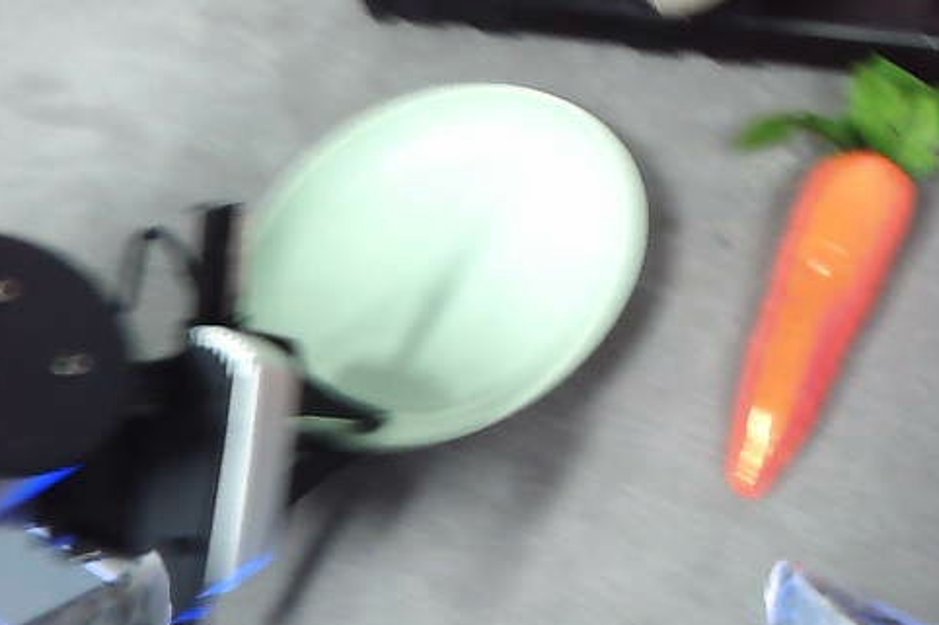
Q1. The carrot never gets reached by a sideways scan starting at the image centre if the scan goes which way, right or left?
Options: right | left
A1. left

Q2. If the robot was trying to centre the carrot, did its aim overshoot to the right?
Options: no | yes
A2. no

